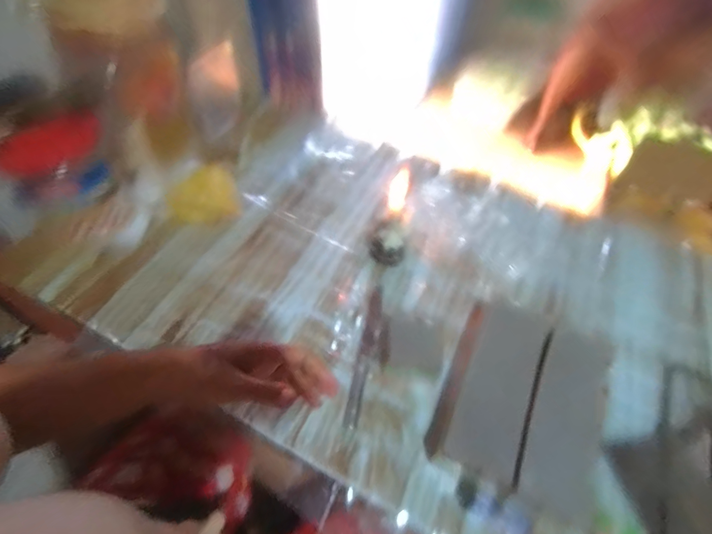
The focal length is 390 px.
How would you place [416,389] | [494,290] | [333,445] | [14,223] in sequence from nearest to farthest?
[333,445]
[416,389]
[494,290]
[14,223]

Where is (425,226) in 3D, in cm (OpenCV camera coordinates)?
(11.4, -6.7, 63.4)

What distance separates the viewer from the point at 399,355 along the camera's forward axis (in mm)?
517

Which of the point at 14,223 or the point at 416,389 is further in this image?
the point at 14,223

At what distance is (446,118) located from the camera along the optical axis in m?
1.938

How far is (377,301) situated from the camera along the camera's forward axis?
565mm

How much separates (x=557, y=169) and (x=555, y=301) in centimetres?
152.1

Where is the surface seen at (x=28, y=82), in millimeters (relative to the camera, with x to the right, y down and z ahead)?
(-494, -277, 585)

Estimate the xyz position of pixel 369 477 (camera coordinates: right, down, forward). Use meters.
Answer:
(0.015, 0.234, 0.431)

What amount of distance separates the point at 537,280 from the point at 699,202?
68.4 cm

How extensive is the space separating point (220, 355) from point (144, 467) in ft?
1.183

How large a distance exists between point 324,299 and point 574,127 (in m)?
1.821

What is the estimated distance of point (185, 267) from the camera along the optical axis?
58.7cm

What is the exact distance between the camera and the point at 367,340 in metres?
0.522

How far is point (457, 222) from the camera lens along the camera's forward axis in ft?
2.076

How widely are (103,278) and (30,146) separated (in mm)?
219

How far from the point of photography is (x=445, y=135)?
1903 millimetres

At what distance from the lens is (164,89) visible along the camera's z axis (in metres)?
0.683

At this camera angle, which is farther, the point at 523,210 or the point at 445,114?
the point at 445,114

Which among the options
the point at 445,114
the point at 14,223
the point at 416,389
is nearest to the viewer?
the point at 416,389

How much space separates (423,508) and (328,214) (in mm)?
450

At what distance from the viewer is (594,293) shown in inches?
23.50

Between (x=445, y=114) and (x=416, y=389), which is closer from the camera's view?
(x=416, y=389)
